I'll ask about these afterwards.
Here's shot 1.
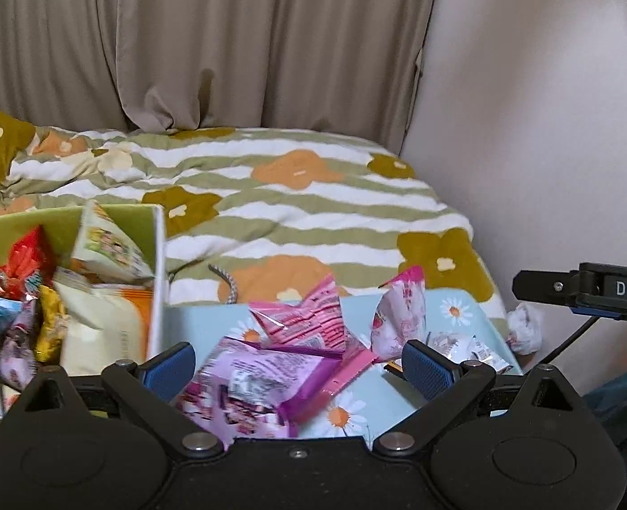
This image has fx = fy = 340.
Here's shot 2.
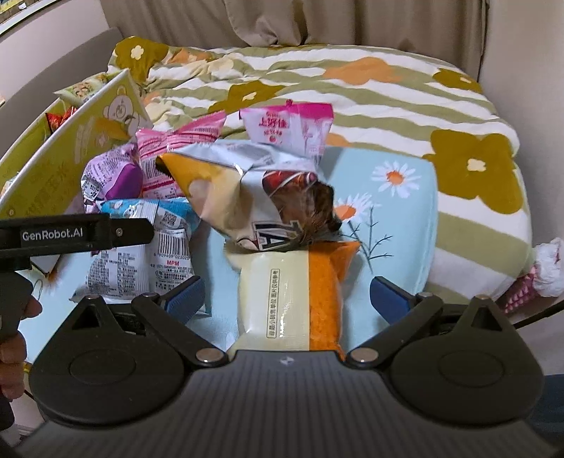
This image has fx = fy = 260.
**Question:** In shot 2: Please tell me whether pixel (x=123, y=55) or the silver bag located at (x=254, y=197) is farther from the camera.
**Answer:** Pixel (x=123, y=55)

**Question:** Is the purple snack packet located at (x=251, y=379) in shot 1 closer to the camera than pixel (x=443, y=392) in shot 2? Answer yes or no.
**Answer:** No

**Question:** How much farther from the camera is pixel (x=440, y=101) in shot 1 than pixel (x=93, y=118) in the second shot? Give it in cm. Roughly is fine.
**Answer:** 93 cm

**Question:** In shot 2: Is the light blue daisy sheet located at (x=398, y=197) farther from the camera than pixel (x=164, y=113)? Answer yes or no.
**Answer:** No

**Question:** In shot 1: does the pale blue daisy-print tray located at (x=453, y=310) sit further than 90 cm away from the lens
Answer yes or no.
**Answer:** No

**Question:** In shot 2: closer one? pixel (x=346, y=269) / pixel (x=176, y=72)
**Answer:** Pixel (x=346, y=269)

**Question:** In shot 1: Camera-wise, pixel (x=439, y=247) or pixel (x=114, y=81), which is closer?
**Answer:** Pixel (x=439, y=247)

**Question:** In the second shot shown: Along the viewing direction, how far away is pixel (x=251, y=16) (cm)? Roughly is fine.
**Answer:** 101 cm

